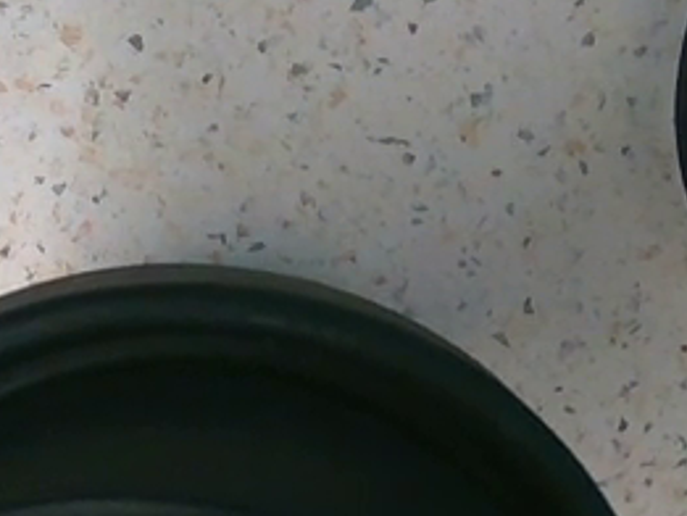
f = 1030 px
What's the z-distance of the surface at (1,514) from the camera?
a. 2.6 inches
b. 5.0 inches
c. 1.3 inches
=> a
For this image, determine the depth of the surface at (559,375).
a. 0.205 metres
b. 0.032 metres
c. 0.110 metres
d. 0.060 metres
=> a
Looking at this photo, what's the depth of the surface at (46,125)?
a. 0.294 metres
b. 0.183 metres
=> b
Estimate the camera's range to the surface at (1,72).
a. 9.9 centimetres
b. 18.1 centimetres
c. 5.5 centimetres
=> b
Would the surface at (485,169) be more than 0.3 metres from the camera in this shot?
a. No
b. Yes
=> a
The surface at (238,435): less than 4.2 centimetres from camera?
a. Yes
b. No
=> b
